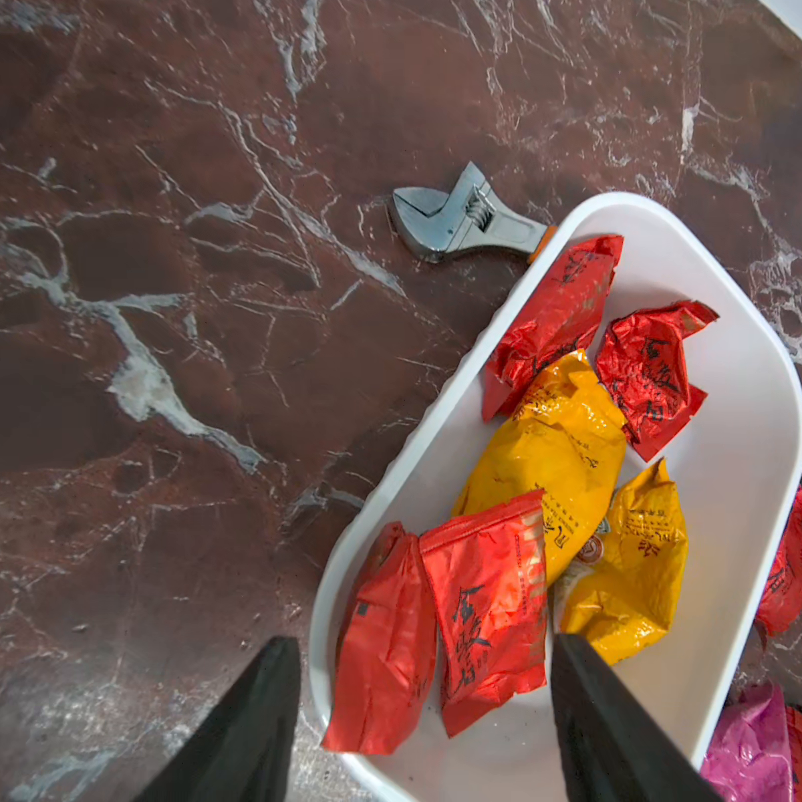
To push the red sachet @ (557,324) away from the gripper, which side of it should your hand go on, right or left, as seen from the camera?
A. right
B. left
B
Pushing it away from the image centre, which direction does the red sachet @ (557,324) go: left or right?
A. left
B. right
B
